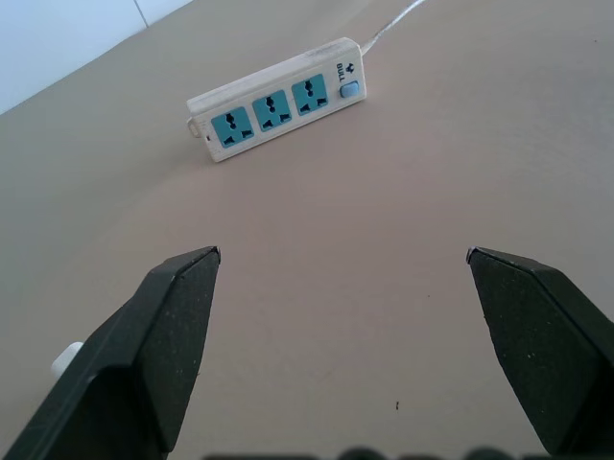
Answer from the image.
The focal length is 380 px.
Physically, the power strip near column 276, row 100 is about seventeen centimetres in length.
